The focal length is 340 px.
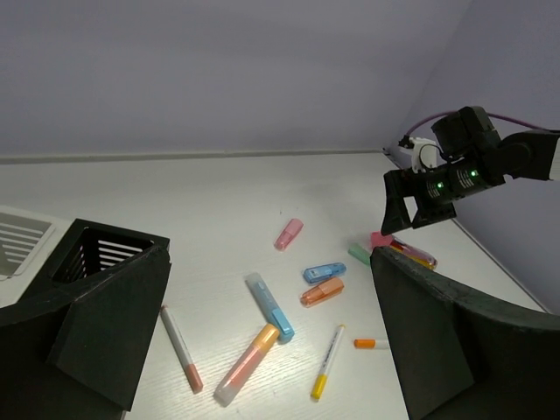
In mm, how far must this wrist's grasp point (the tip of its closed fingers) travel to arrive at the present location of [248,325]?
375

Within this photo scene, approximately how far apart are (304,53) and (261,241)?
0.42 m

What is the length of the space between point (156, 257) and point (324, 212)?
2.020ft

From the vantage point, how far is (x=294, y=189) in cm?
76.5

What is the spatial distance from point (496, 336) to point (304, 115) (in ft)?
2.73

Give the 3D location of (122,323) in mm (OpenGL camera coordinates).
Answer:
(-51, -34, -108)

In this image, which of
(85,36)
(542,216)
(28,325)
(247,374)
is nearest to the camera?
(28,325)

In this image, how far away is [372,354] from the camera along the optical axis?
51.6 centimetres

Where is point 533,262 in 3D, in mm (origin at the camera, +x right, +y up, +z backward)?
(569, -107, -768)

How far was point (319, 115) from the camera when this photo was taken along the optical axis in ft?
2.85

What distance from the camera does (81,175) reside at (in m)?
0.61

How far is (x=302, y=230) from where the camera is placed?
26.52 inches

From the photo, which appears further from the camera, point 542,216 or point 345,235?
point 542,216

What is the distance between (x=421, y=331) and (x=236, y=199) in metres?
0.60

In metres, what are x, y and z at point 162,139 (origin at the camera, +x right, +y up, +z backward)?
(-0.257, 0.161, -0.729)

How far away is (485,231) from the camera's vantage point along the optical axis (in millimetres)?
853

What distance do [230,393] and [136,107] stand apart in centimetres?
53.7

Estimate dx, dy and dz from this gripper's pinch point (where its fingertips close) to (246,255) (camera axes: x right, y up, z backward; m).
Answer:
(-0.056, -0.052, -0.438)

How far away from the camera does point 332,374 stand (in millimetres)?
476

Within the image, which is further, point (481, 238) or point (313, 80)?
point (481, 238)

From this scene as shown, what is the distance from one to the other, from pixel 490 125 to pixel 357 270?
0.32 meters

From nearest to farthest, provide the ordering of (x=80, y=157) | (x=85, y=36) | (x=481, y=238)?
(x=85, y=36)
(x=80, y=157)
(x=481, y=238)

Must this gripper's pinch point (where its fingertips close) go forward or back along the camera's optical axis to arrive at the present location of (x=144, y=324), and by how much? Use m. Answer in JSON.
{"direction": "back", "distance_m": 0.024}

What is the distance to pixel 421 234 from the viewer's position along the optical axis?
77.8cm

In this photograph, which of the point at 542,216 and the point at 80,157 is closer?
the point at 80,157

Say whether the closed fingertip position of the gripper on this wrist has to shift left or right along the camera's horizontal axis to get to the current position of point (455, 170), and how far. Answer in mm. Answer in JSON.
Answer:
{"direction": "right", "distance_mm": 263}

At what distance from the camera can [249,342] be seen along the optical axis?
0.47 m
